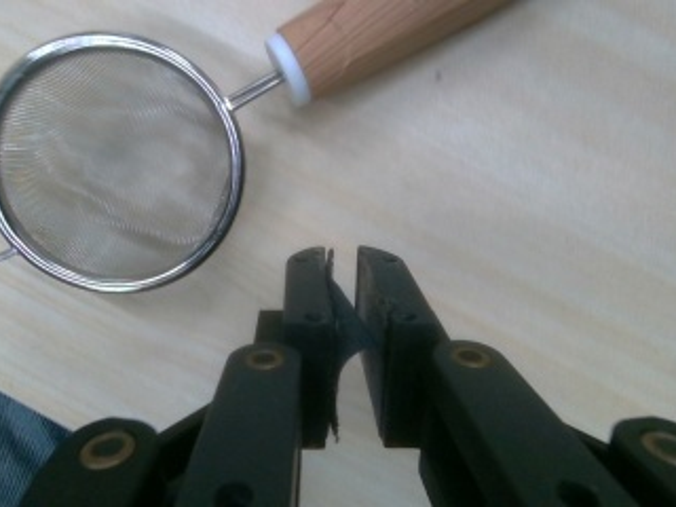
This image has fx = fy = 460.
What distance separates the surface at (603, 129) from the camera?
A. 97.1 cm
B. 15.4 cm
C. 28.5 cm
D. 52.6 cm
B
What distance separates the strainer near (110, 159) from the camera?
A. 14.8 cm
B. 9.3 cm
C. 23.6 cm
A
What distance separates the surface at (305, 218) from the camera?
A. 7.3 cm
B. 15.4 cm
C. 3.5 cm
B
